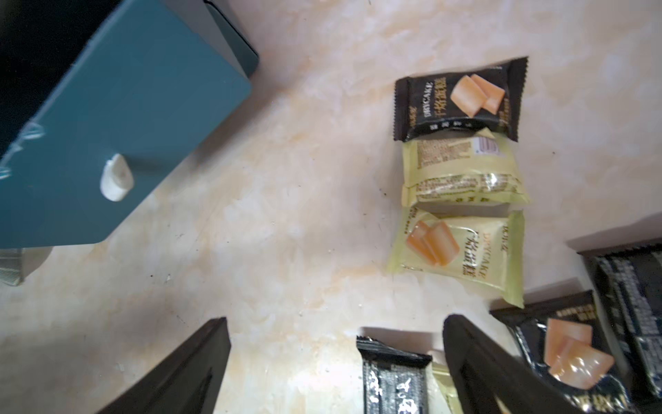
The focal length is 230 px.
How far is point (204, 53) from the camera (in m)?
0.126
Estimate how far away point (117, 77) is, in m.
0.114
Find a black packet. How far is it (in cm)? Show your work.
Pixel: (393, 380)
Opposite edges: (362, 374), (426, 374)
Apparent size = 426 - 362 = 64 px
Real size ≈ 4.4 cm
Distance = focal length × real size / apparent size = 230 × 4.4 / 64 = 15.8 cm
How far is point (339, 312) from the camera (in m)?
0.192
